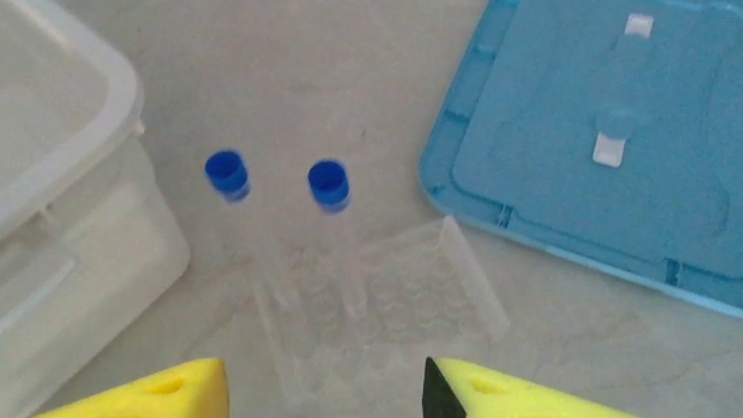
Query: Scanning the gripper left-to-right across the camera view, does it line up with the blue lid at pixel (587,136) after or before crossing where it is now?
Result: After
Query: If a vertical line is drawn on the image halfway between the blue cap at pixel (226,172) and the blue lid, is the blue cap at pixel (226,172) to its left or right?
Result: Left
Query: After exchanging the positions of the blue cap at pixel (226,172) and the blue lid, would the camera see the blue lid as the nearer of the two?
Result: Yes
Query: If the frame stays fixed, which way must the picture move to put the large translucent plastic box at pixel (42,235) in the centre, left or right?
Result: Right
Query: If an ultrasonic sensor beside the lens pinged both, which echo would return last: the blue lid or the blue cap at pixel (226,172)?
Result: The blue lid
